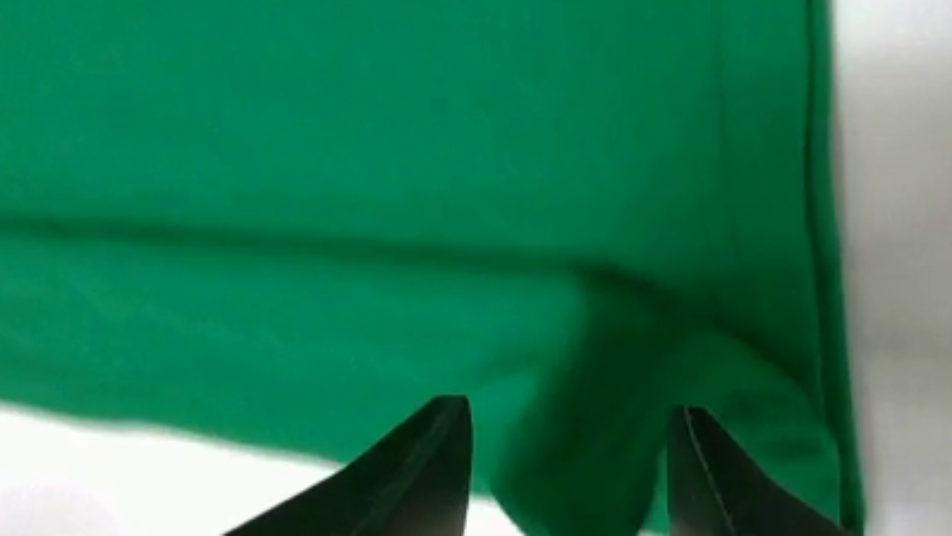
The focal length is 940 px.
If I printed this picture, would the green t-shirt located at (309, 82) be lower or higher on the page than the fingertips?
higher
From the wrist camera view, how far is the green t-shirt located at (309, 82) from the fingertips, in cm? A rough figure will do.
10 centimetres
